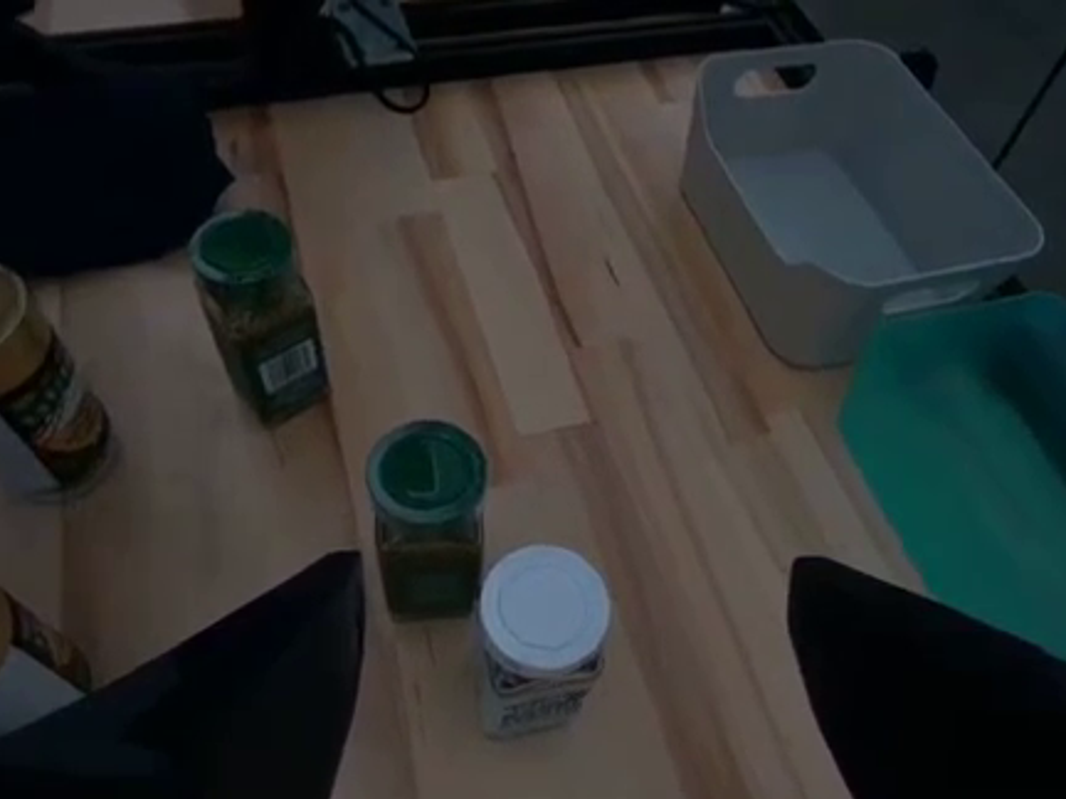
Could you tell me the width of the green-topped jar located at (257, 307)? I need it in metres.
0.045 m

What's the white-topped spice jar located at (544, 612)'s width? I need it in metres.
0.041 m

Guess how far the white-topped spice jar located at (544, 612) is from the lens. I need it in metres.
0.273 m

